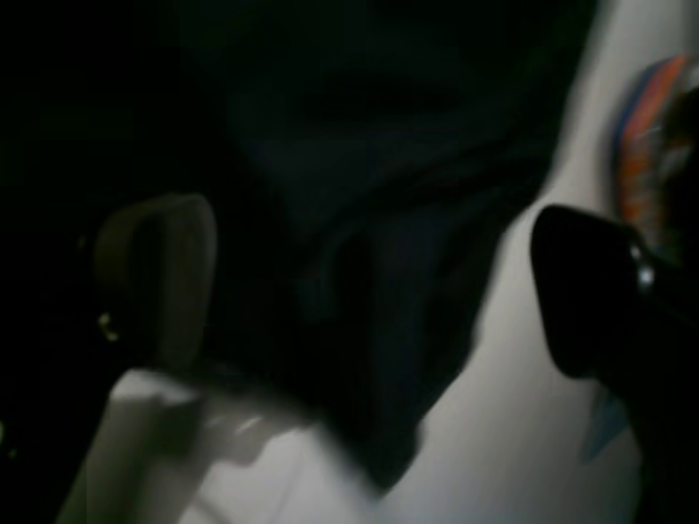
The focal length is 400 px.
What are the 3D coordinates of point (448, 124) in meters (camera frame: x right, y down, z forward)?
(0.051, -0.072, 0.205)

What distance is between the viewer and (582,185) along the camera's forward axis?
347 mm

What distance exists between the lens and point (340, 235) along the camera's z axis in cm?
14.7

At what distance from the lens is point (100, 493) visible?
141 mm

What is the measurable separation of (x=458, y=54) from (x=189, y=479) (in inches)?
9.05

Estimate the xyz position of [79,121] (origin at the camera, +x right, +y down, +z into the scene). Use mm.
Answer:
(-63, -33, 95)

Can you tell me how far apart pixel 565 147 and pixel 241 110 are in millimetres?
280

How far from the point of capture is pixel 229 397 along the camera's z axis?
0.534 ft

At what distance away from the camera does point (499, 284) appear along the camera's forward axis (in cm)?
29.0

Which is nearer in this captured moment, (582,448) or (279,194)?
(279,194)

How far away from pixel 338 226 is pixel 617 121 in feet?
1.163

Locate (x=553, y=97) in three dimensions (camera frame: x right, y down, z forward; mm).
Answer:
(141, -114, 270)

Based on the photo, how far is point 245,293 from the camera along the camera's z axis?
13.0 cm

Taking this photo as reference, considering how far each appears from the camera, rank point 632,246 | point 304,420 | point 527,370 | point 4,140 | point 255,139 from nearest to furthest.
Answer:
point 632,246 < point 4,140 < point 255,139 < point 304,420 < point 527,370

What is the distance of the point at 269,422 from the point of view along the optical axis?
180 millimetres

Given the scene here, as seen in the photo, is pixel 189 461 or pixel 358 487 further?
pixel 358 487

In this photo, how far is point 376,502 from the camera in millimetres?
252

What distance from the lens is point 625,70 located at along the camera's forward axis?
0.348 m

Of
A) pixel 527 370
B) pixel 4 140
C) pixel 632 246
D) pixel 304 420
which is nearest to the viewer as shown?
pixel 632 246

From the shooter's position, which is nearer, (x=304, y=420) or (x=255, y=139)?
(x=255, y=139)

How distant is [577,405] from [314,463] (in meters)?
0.439

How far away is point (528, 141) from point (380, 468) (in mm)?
232

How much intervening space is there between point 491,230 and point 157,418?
20.4cm
